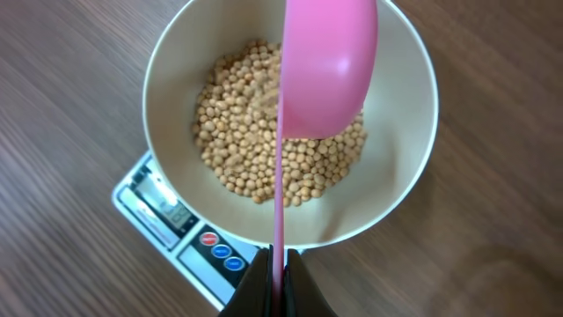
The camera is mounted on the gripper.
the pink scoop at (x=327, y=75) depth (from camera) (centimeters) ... 11.3
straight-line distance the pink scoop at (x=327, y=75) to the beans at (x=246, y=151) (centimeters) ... 10.4
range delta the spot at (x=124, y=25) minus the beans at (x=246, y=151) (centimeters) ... 7.4
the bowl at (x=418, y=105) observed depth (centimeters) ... 16.9
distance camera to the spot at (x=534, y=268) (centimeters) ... 24.8
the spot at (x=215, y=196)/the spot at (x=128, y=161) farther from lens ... spot at (x=128, y=161)
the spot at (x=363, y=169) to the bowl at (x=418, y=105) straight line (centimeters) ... 5.9
